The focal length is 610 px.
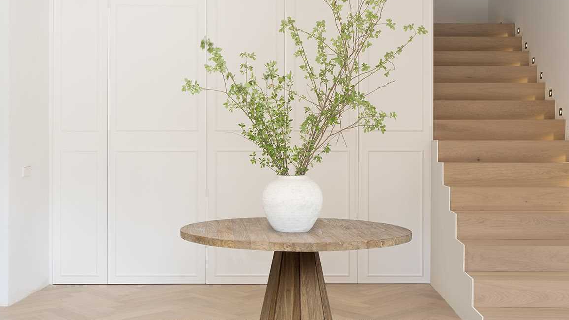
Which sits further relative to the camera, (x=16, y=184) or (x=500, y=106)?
(x=500, y=106)

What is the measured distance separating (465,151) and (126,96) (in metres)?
2.79

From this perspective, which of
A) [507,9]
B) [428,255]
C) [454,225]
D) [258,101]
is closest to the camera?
[258,101]

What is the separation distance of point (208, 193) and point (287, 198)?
2.50m

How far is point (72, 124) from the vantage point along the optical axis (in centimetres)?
507

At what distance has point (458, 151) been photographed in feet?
15.8

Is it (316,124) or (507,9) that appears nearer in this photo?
(316,124)

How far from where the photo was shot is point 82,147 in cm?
507

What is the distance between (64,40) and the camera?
16.6 ft

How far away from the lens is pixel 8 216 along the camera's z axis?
4392 millimetres

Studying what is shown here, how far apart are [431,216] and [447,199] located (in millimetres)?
590

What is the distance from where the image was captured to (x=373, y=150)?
499cm

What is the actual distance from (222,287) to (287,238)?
8.70 feet

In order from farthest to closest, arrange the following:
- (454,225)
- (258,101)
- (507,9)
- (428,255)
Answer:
1. (507,9)
2. (428,255)
3. (454,225)
4. (258,101)

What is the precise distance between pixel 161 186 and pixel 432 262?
230 centimetres

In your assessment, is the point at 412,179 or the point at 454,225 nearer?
the point at 454,225

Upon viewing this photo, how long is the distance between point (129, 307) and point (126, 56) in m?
2.02

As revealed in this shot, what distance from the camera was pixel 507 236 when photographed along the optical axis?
4.13m

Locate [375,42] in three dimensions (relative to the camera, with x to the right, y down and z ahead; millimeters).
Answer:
(752, -971, 4956)

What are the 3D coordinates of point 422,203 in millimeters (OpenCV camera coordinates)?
(1144, 361, 4959)

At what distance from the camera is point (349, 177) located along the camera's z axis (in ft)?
16.4

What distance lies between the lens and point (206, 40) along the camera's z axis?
265 centimetres

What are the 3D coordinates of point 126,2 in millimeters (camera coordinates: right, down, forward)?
(-1287, -1287, 5056)
